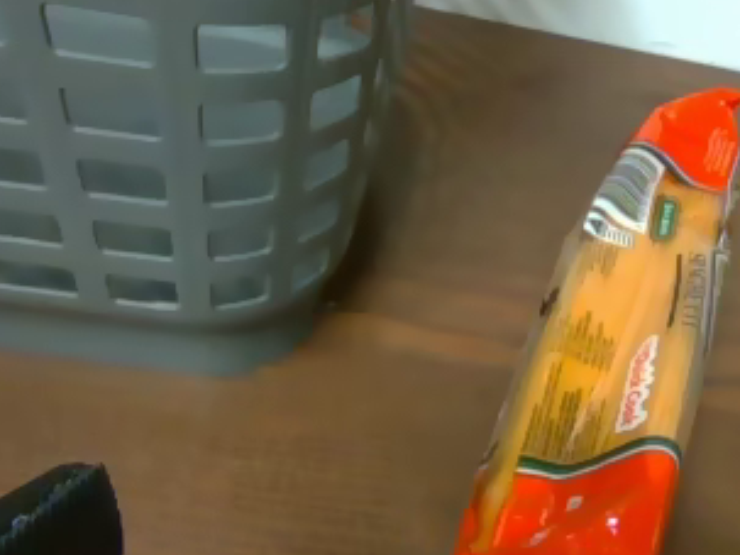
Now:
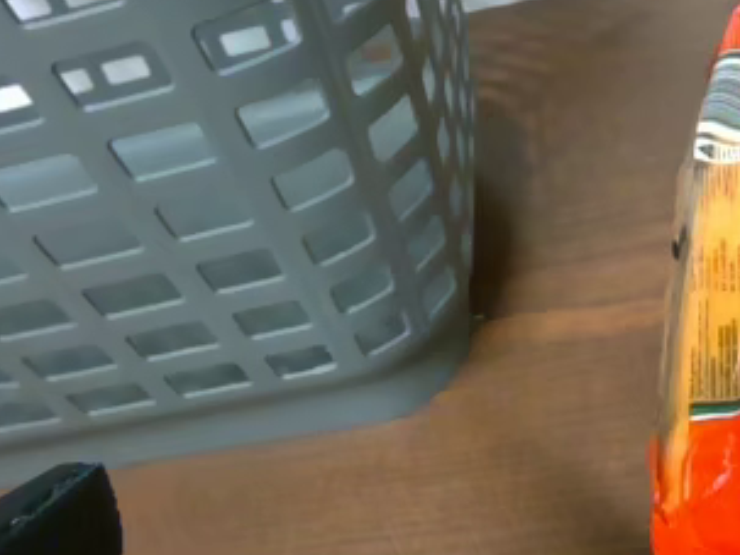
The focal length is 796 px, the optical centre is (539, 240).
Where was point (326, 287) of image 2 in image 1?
[204, 228]
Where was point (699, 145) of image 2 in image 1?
[590, 217]
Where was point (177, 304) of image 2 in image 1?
[36, 190]
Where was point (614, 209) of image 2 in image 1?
[487, 244]
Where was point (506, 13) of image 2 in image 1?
[437, 19]
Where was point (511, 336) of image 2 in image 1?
[354, 333]
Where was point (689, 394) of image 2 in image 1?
[522, 446]
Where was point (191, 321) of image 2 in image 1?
[43, 213]
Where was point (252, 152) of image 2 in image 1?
[194, 73]
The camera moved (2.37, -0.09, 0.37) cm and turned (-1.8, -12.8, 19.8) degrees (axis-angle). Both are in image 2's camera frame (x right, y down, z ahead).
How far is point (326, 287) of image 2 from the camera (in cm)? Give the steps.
Match in image 1: (204, 228)
Lens distortion: small
With the camera's turn undone = (204, 228) rotated by (1.8, 12.8, -19.8) degrees = (406, 283)
Parallax in x = 406 − 326 = 80 px
Pixels from centre = 406 − 539 = -133 px
Depth = (focal length × move right − pixels from centre × move ahead) ÷ parallax = (796 × 2.37 − (-133) × 0.37) ÷ 80 = (1886.52 − (-49.21)) ÷ 80 = 1935.73 ÷ 80 = 24.2 cm
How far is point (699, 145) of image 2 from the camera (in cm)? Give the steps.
Match in image 1: (590, 217)
Lens distortion: small
With the camera's turn undone = (590, 217) rotated by (1.8, 12.8, -19.8) degrees = (755, 143)
Parallax in x = 755 − 699 = 56 px
Pixels from centre = 755 − 539 = 216 px
Depth = (focal length × move right − pixels from centre × move ahead) ÷ parallax = (796 × 2.37 − 216 × 0.37) ÷ 56 = (1886.52 − 79.92) ÷ 56 = 1806.6 ÷ 56 = 32.3 cm
